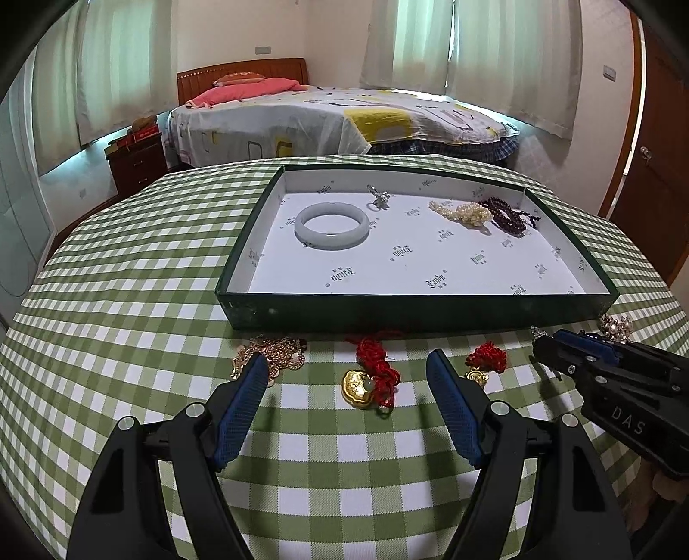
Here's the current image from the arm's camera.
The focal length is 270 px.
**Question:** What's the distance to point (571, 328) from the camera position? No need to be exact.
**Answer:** about 17 centimetres

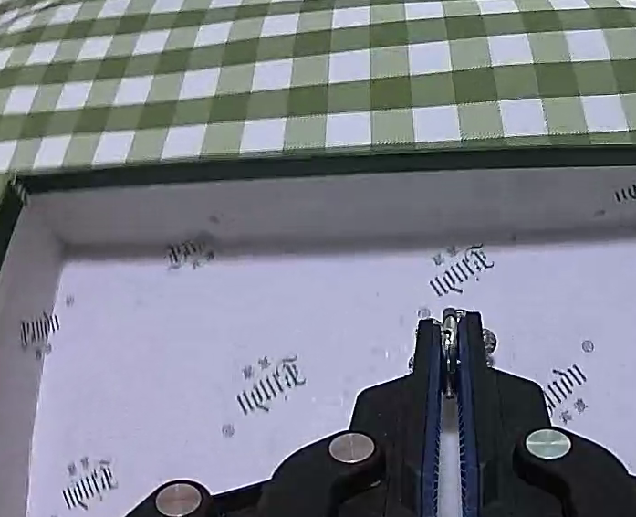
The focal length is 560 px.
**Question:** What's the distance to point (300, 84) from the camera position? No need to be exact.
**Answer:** about 19 centimetres

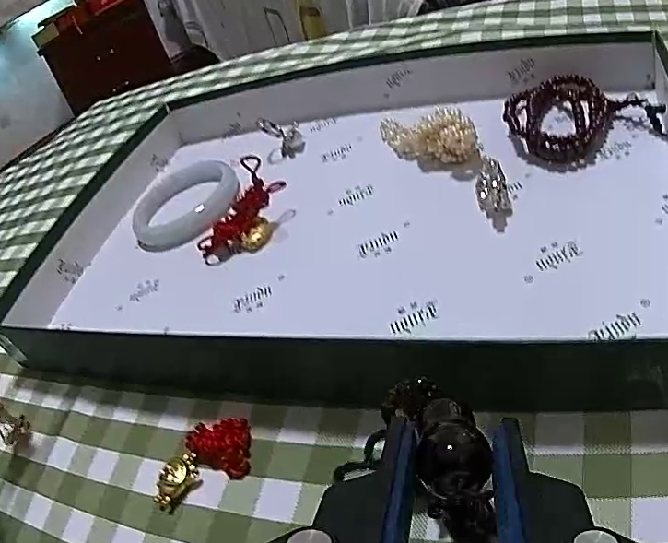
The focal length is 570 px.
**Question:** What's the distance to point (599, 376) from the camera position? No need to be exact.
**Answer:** about 14 centimetres

